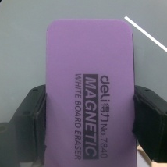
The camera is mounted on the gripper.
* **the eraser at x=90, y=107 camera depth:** 8.1 centimetres
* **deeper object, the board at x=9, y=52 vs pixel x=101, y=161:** the board at x=9, y=52
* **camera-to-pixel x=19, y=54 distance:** 17.6 centimetres
